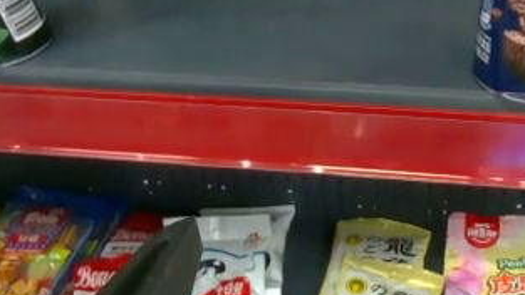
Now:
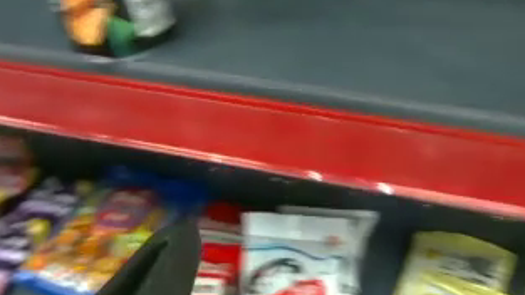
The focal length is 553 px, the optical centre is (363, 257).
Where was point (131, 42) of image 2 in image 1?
[9, 48]
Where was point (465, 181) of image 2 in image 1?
[344, 151]
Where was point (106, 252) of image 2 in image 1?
[20, 275]
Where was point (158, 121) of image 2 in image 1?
[42, 123]
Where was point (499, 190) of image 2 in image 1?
[376, 156]
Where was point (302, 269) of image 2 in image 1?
[227, 268]
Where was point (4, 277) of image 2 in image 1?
out of view
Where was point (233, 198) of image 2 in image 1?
[148, 208]
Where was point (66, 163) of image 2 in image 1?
out of view
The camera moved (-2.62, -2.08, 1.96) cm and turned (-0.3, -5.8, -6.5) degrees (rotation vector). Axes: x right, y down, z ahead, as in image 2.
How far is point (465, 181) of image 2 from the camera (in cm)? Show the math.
In image 1: (344, 151)
Lens distortion: small
Corrected for the turn = (344, 151) rotated by (0.3, 5.8, 6.5) degrees = (412, 149)
Shift in x = 412 - 465 = -53 px
Pixels from centre = 412 - 363 = 49 px
Depth = (focal length * move right - pixels from centre * move ahead) / shift = (553 * (-2.62) - 49 * 1.96) / (-53) = (-1448.86 - 96.04) / (-53) = -1544.9 / (-53) = 29.1 cm
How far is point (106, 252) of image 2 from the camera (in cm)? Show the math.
In image 1: (20, 275)
Lens distortion: small
Corrected for the turn = (20, 275) rotated by (0.3, 5.8, 6.5) degrees = (93, 237)
Shift in y = 237 - 252 = -15 px
Pixels from centre = 237 - 257 = -20 px
Depth = (focal length * move down - pixels from centre * move ahead) / shift = (553 * (-2.08) - (-20) * 1.96) / (-15) = (-1150.24 - (-39.2)) / (-15) = -1111.04 / (-15) = 74.1 cm
